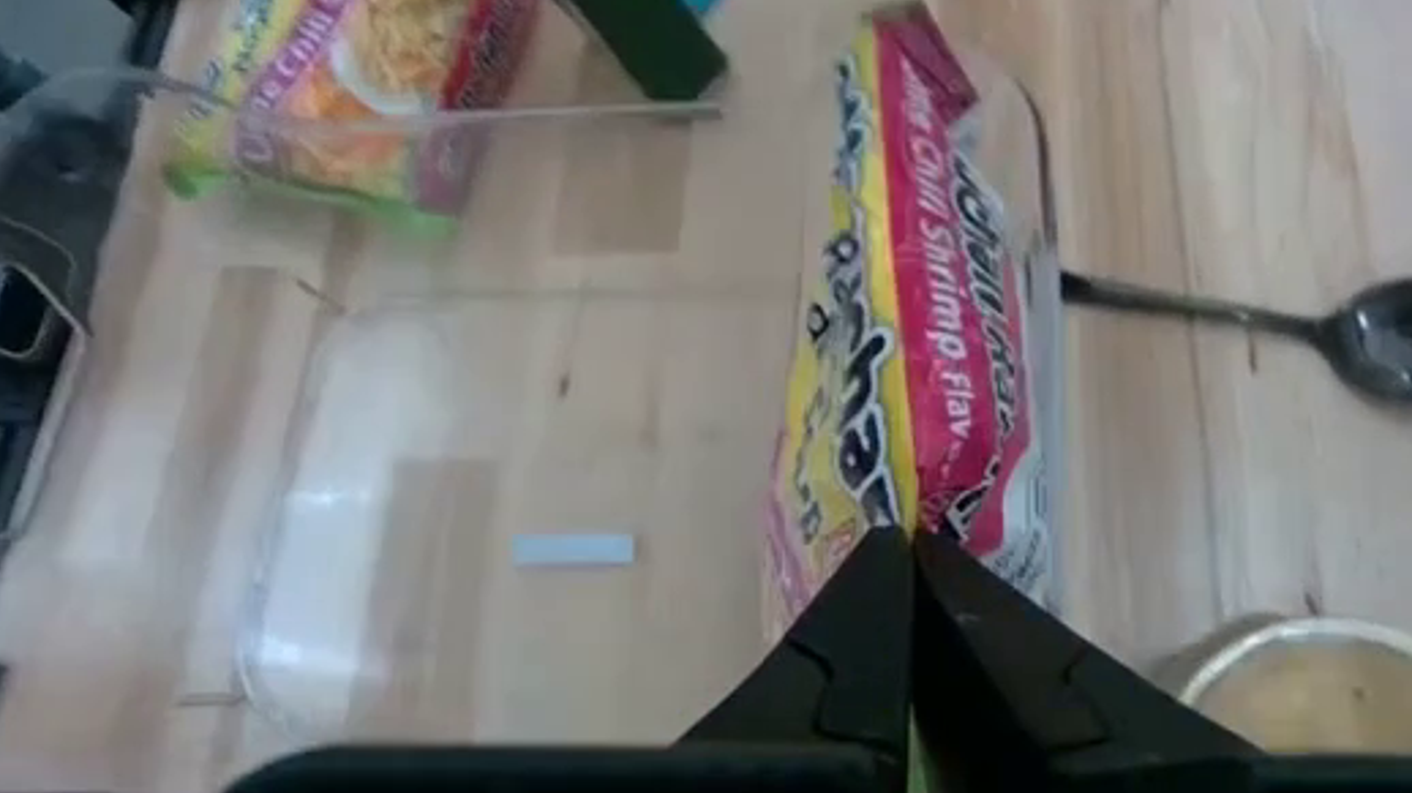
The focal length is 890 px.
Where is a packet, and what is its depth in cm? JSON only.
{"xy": [377, 31], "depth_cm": 30.1}
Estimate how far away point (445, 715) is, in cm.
26.4
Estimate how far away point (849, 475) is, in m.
0.120
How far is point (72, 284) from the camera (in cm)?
32.9
